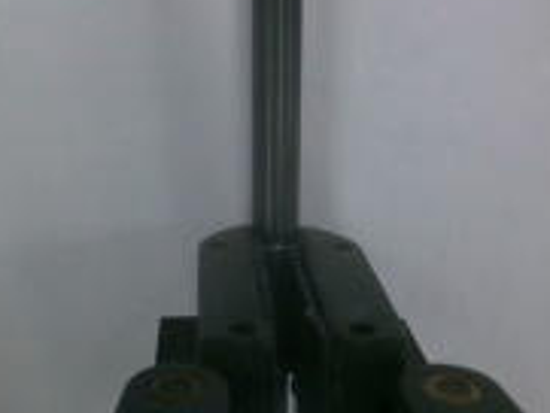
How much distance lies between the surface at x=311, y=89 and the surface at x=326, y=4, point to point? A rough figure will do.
13 millimeters
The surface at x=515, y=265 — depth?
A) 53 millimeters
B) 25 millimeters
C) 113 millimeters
C
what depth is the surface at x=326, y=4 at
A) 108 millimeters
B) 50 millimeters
A
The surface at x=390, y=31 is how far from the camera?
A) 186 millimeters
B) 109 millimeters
B
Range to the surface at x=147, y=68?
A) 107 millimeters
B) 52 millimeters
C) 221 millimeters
A
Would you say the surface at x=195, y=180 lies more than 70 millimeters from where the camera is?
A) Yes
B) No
A
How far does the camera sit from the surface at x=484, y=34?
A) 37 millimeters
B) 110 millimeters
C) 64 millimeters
B
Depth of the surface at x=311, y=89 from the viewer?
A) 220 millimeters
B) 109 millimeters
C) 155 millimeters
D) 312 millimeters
B
